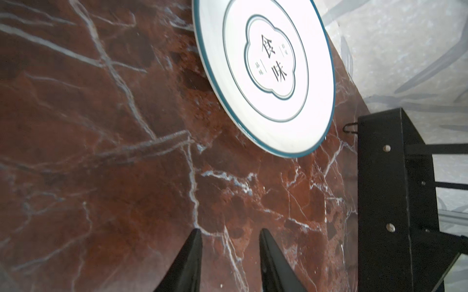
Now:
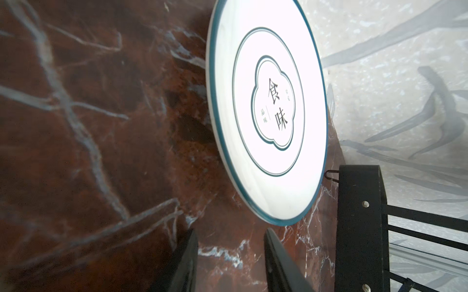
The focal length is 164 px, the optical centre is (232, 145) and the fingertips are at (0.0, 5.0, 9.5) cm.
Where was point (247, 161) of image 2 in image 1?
[246, 107]
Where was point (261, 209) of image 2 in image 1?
[265, 143]
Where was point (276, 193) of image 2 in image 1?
[280, 134]
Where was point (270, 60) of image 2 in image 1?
[261, 19]
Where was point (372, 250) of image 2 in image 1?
[395, 191]
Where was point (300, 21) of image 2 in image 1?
out of view
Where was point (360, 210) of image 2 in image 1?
[381, 156]
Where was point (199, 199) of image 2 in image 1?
[206, 133]
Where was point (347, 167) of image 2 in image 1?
[366, 116]
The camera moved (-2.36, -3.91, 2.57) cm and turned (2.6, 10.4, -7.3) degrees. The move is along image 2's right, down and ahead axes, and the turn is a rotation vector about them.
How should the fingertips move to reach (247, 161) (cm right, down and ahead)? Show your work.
Match in image 1: (246, 107)
Lens distortion: small, but non-square pixels can throw off triangulation
Depth by eye ≈ 12.8 cm
Right of the camera ≈ 1.1 cm
Down from the camera ≈ 1.1 cm
From the fingertips = (right, down, depth) - fingertips = (1.1, 1.1, 12.8) - (0.0, 5.0, 9.5) = (1.1, -3.9, 3.3) cm
Would closing now pinch that exact spot? no
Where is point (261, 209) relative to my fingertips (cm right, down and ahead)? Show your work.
Match in image 1: (265, 143)
Lens distortion: small
With the camera's turn undone = (265, 143) rotated by (-2.6, -10.4, 7.3) degrees = (234, 153)
Disparity in y = 153 - 209 = -56 px
Pixels from centre = 153 - 145 = 8 px
Depth = (focal length × move down - pixels from centre × move ahead) / disparity = (164 × (-3.91) - 8 × 2.57) / (-56) = (-641.24 - 20.56) / (-56) = -661.8 / (-56) = 11.8 cm
Right of the camera ≈ 2.1 cm
Down from the camera ≈ 4.3 cm
From the fingertips = (right, down, depth) - fingertips = (2.1, 4.3, 11.8) - (0.0, 5.0, 9.5) = (2.1, -0.7, 2.3) cm
Would closing now pinch that exact spot? no
